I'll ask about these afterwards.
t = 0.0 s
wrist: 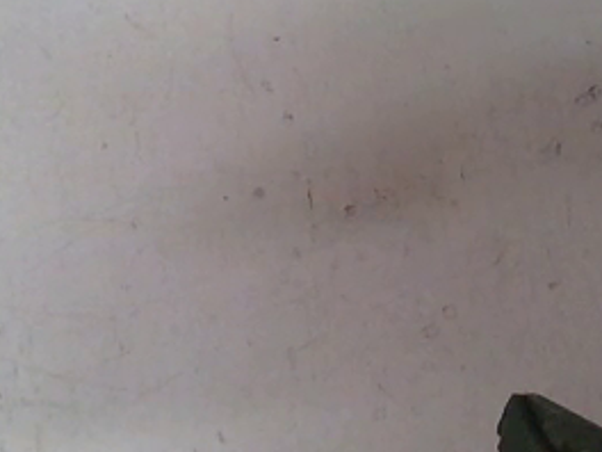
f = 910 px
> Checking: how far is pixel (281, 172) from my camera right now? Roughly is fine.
24 cm
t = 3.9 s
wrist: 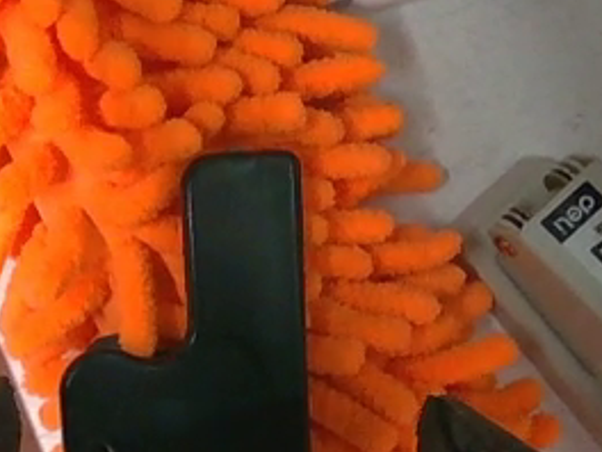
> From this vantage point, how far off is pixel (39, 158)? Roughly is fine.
16 cm
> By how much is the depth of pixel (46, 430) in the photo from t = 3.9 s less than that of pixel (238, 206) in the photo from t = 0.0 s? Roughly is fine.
5 cm
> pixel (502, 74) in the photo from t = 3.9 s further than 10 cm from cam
yes
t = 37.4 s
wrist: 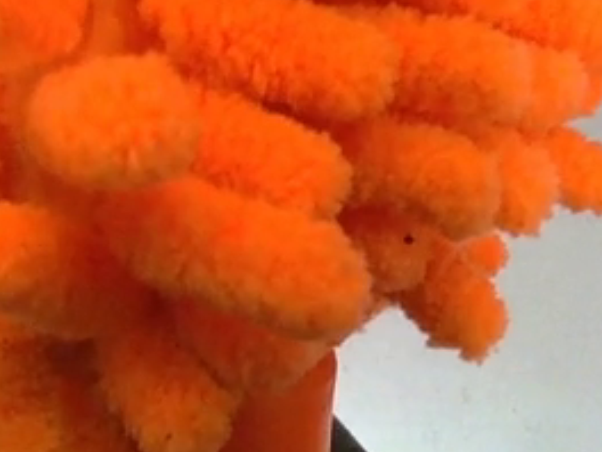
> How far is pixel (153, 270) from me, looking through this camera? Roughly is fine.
7 cm
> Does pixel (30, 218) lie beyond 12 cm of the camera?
no
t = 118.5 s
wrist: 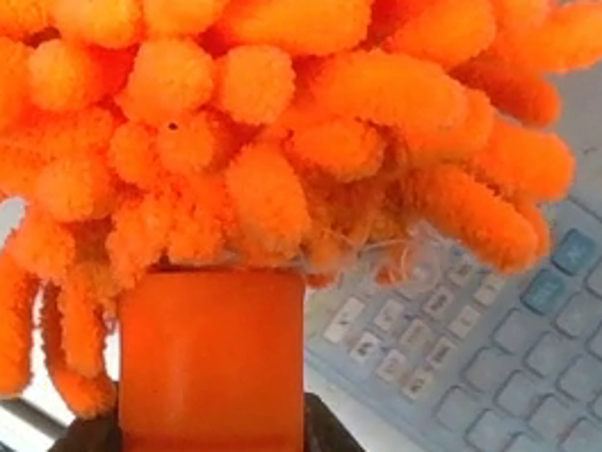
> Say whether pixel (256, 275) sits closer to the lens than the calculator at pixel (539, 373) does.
yes
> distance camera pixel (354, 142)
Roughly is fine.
10 cm
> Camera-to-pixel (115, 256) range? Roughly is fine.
11 cm
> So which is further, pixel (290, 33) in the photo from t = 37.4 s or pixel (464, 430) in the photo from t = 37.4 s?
pixel (464, 430) in the photo from t = 37.4 s
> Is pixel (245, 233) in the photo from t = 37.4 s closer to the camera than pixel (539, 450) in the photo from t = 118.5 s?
yes
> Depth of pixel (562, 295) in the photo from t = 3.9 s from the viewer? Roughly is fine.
19 cm
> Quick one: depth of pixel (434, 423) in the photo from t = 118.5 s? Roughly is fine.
25 cm
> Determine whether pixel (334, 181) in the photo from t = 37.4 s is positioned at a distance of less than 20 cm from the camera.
yes
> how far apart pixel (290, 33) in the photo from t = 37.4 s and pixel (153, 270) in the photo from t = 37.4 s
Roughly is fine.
2 cm
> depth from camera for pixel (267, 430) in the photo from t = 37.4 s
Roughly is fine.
9 cm
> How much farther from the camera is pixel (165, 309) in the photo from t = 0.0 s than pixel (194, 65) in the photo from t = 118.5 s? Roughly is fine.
14 cm
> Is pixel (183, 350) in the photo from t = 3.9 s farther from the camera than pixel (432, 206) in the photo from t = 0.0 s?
no
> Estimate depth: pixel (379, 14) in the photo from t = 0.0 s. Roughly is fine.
25 cm
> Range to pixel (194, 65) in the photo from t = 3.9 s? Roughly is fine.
16 cm
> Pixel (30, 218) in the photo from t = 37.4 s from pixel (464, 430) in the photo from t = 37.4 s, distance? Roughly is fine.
38 cm
